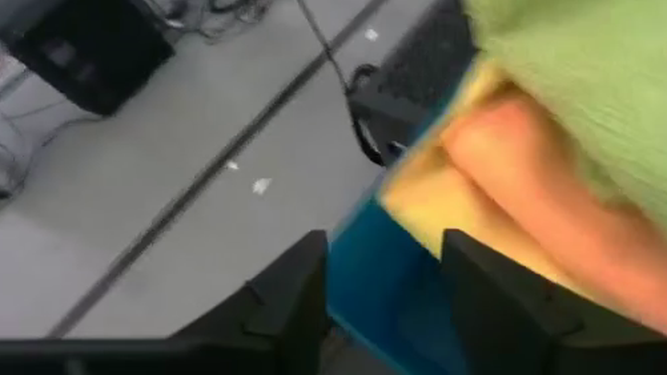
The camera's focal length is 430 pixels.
Q: From the tips of the fingers, how far forward along the approach axis is the lime green towel located at [619, 17]? Measure in inches.
A: 1.7
Q: How far to the side of the end effector does the lime green towel located at [619, 17] lie? Measure in inches.
A: right 2.9
Q: What vertical correction in the tool frame aligns the tool tip with the lime green towel located at [619, 17]? Measure in inches.
A: up 2.2
